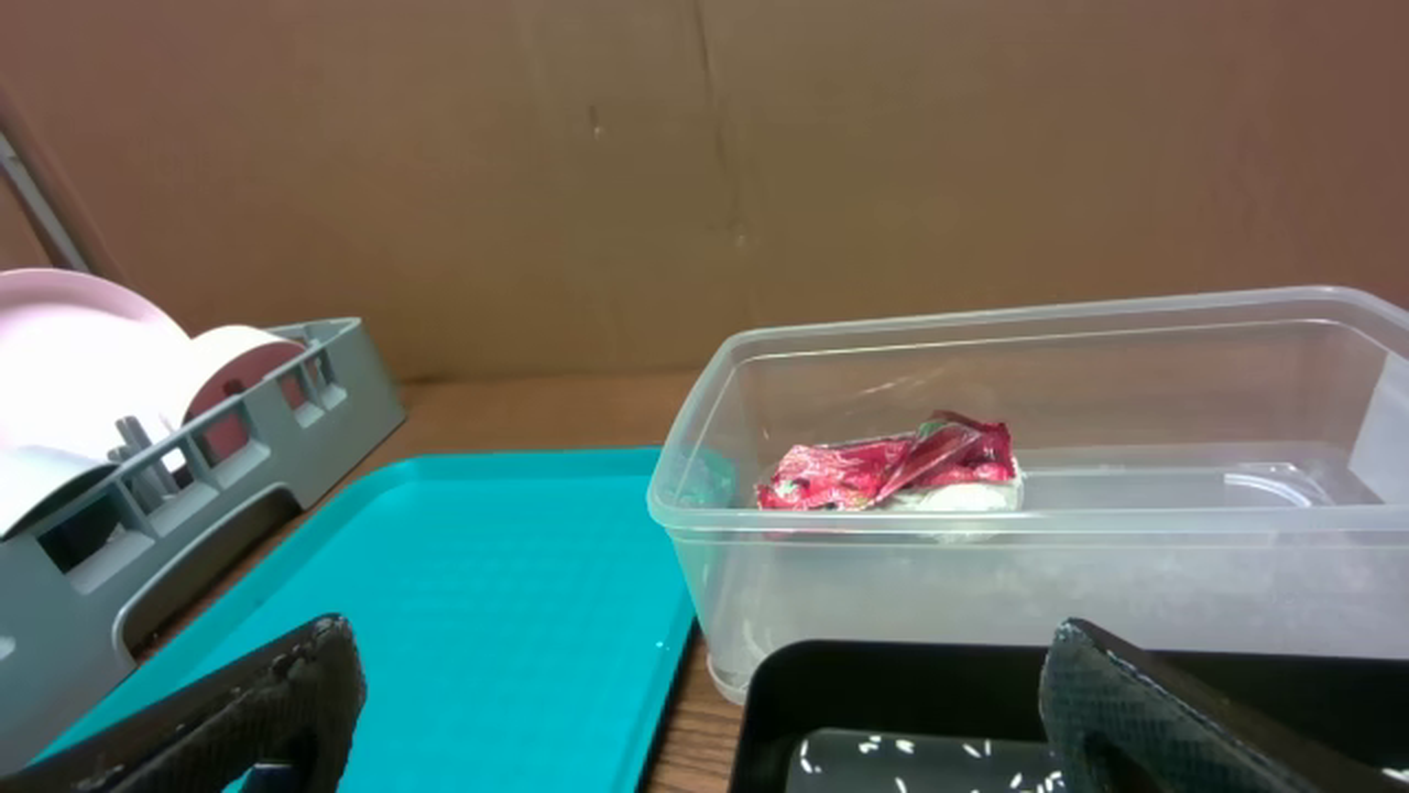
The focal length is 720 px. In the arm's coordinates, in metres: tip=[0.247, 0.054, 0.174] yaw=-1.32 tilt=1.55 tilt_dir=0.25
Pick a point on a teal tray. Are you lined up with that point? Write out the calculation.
Teal tray: at (487, 558)
Where the gripper would land, going straight down: below the picture
Error right in the picture ≈ -0.169 m
Error up in the picture ≈ 0.287 m
Picture right, in the arm's axes = (cos(yaw), sin(yaw)) = (cos(-1.32), sin(-1.32)) = (0.248, -0.969)
Picture up, in the arm's axes = (-sin(yaw), cos(yaw)) = (0.969, 0.248)
Move = error right * picture right + error up * picture up = -0.169 * (0.248, -0.969) + 0.287 * (0.969, 0.248) = (0.236, 0.235) m
New position = tip + move = (0.247, 0.054) + (0.236, 0.235) = (0.483, 0.289) m
Length of the move = sqrt(0.236^2 + 0.235^2) = 0.333 m
Lined up (within 0.02 m)? 0.333 >= 0.02, so no
